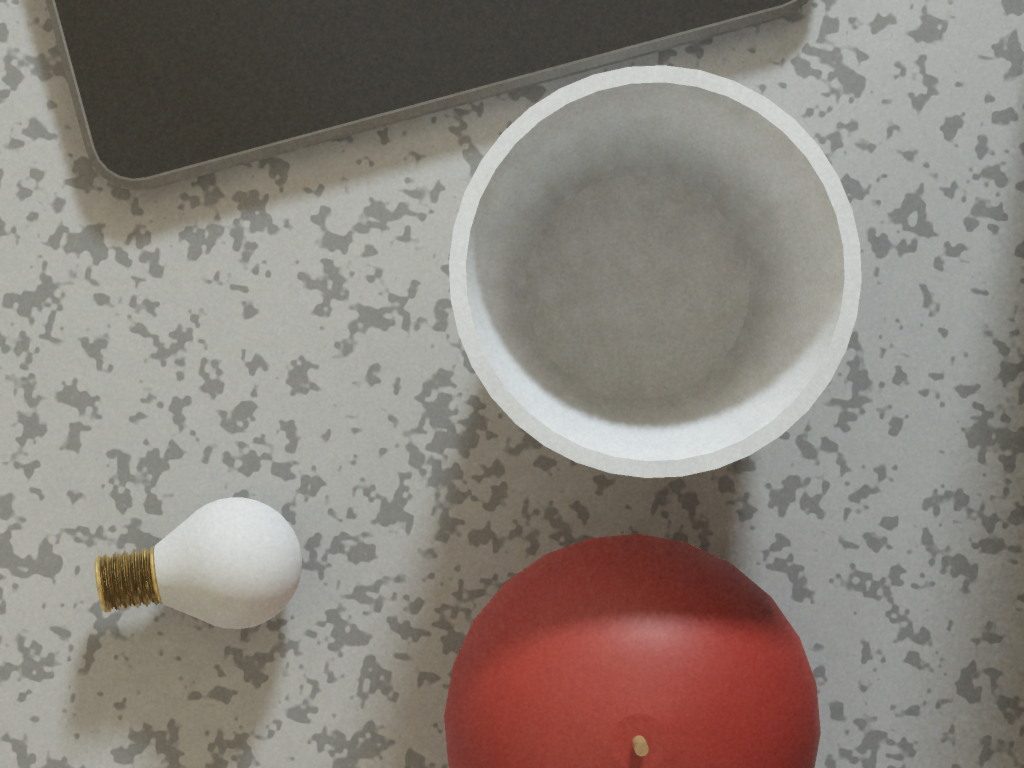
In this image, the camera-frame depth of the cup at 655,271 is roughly 582 millimeters.
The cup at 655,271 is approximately 73 millimeters in width.
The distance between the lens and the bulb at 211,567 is 560 millimeters.
